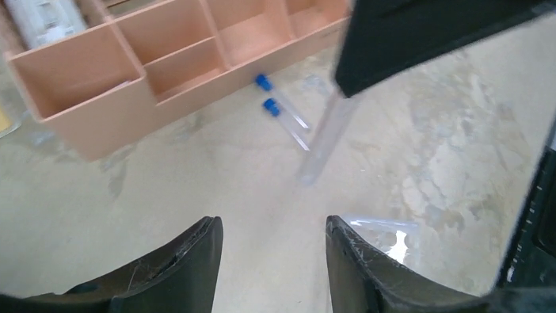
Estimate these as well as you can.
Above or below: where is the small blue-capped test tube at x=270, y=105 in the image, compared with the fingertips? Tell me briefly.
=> In the image, the small blue-capped test tube at x=270, y=105 is above the fingertips.
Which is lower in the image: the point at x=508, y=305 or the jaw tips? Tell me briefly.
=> The point at x=508, y=305 is lower in the image.
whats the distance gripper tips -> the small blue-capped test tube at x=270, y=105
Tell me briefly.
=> Looks like 23.9 cm.
